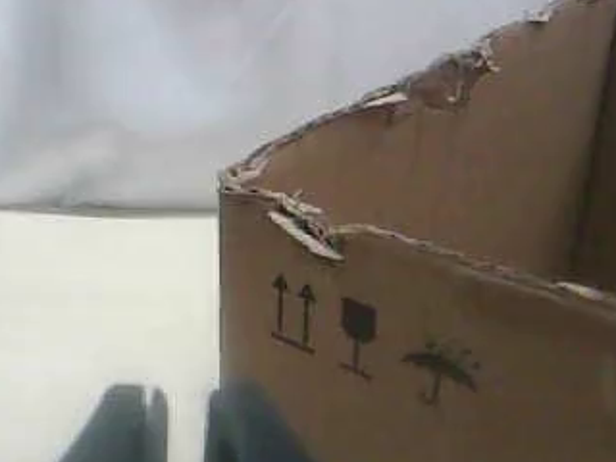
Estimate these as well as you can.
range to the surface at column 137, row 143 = 67.1 cm.
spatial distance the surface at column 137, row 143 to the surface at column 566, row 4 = 33.9 cm.
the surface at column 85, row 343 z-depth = 53.4 cm.
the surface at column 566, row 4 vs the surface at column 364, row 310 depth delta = 19.2 cm.
